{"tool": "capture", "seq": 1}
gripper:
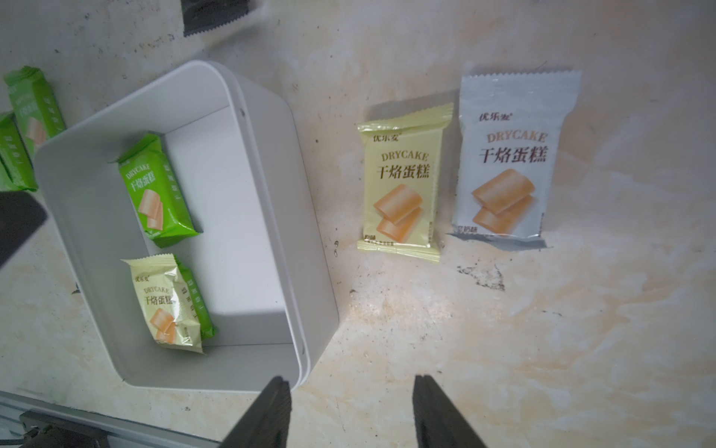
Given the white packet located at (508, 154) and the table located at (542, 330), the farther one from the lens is the table.
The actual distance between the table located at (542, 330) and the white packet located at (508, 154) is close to 10.5 centimeters.
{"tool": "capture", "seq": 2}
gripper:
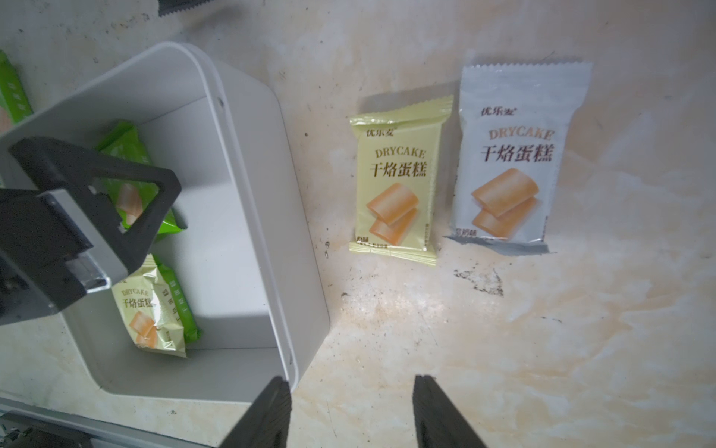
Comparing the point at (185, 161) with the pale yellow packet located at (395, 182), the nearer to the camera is the pale yellow packet located at (395, 182).
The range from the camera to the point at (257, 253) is 12.0 centimeters.
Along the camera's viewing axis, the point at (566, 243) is 13.7 centimeters out.
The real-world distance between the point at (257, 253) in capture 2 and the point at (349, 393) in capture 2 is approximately 14.4 centimeters.
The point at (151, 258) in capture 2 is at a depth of 18.5 centimeters.
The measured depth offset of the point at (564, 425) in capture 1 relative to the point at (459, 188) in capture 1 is 2.3 centimeters.
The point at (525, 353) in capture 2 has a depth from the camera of 15.6 centimeters.
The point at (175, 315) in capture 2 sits 20.1 centimeters from the camera.
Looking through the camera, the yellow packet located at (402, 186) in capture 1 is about 15.1 centimeters away.
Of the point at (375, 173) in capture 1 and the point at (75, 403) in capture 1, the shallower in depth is the point at (375, 173) in capture 1.
